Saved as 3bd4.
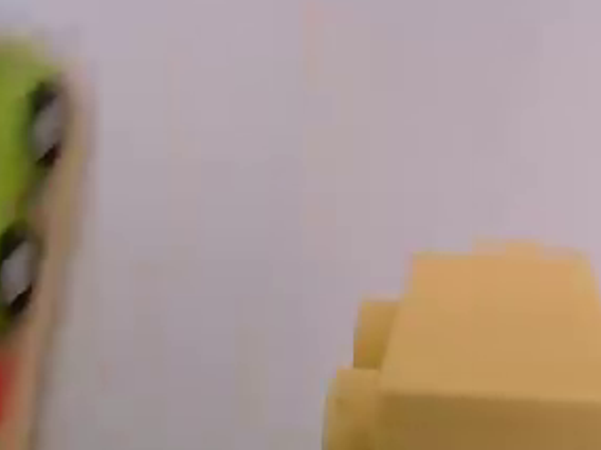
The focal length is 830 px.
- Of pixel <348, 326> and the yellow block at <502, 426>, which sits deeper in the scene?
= pixel <348, 326>
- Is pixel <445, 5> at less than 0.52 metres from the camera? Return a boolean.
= True
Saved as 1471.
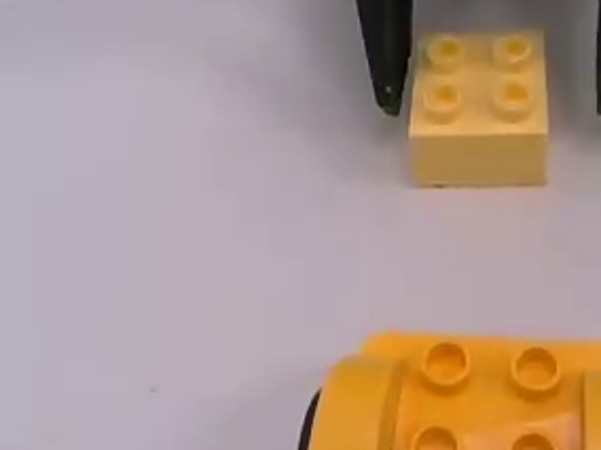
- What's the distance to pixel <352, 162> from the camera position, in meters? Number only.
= 0.21
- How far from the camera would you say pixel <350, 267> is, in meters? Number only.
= 0.19
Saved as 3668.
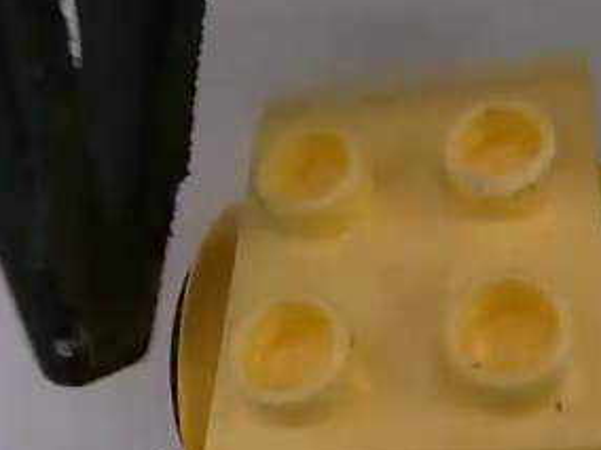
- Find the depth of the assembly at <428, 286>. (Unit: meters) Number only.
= 0.07
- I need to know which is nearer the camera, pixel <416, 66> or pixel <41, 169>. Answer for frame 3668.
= pixel <41, 169>
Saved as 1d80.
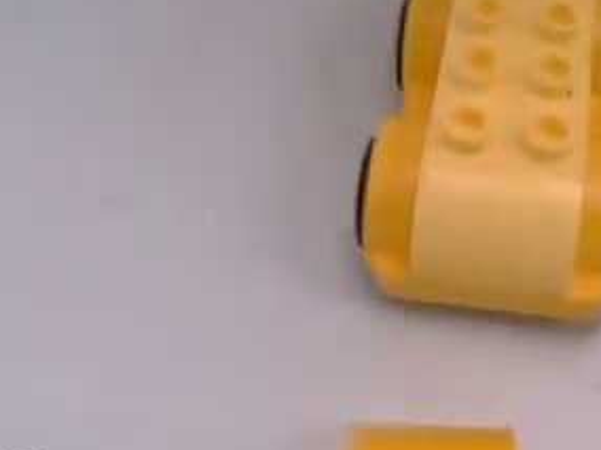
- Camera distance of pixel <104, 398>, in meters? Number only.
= 0.19
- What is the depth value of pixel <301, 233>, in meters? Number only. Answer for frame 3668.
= 0.08
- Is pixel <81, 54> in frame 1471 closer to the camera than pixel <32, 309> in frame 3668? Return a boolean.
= False
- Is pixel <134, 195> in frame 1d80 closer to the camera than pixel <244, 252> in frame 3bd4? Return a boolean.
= True
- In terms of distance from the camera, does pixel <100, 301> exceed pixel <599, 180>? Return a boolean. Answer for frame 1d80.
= True
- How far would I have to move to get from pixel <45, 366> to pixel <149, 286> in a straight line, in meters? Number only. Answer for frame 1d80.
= 0.03
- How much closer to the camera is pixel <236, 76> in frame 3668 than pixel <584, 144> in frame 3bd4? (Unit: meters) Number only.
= 0.14
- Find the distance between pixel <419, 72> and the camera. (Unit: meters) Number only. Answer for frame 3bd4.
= 0.30
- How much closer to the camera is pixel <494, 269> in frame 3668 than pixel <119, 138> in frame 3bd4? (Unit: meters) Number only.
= 0.23
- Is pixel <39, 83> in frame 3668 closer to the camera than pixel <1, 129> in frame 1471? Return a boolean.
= True
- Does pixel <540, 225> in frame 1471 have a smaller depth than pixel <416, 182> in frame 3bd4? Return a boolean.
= True
